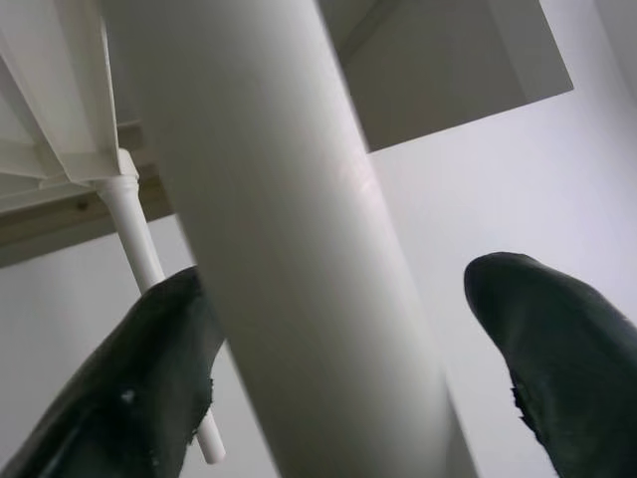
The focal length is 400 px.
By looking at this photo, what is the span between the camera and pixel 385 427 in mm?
61

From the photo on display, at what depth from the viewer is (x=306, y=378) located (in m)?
0.061

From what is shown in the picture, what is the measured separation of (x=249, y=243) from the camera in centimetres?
6.1

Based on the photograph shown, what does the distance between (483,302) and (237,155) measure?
6.6 centimetres

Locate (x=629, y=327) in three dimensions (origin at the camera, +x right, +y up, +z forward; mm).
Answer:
(50, -15, 64)

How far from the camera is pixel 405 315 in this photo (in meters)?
0.067

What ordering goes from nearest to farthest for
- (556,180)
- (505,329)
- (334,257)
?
1. (334,257)
2. (505,329)
3. (556,180)

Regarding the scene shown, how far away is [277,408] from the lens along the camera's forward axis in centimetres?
6.6

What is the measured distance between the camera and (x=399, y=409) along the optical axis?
6.2 centimetres

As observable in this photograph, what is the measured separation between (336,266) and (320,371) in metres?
0.016

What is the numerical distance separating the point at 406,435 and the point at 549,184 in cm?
89.4

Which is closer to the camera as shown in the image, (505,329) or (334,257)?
(334,257)

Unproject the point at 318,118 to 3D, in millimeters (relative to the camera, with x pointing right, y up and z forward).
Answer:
(0, 18, 62)

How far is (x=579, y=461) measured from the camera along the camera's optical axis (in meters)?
0.064

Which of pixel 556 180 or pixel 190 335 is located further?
pixel 556 180

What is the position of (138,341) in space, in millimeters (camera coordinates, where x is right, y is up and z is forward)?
(-28, -17, 63)

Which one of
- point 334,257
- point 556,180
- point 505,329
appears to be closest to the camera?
point 334,257

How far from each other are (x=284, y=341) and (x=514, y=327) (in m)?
0.048

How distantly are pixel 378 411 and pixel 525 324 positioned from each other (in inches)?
1.37

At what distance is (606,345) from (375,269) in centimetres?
3.7

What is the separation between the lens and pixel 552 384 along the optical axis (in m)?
0.068

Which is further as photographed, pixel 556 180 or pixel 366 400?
pixel 556 180

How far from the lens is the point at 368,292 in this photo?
0.200 ft
